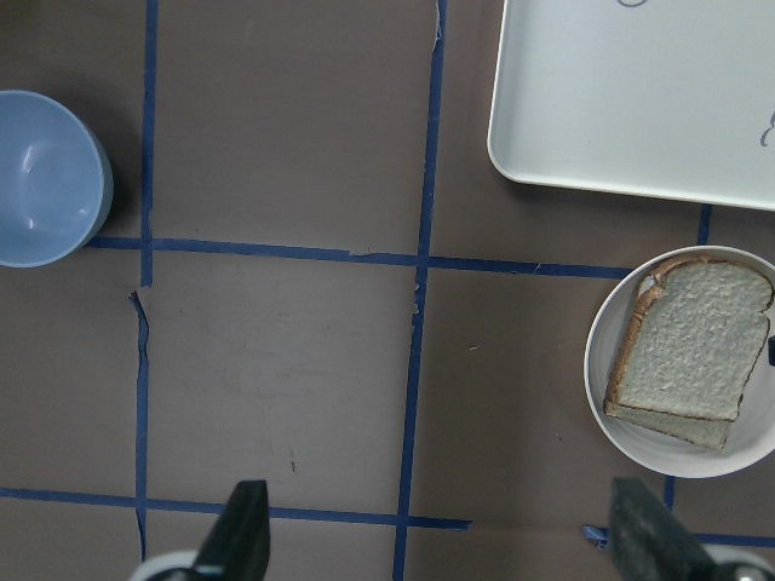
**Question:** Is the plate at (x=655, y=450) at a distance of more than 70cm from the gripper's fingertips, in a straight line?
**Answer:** Nope

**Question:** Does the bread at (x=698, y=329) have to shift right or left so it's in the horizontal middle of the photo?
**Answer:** Left

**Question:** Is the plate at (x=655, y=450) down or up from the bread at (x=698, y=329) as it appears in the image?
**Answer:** Down

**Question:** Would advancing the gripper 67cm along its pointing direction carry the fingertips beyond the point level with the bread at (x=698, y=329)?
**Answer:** Yep

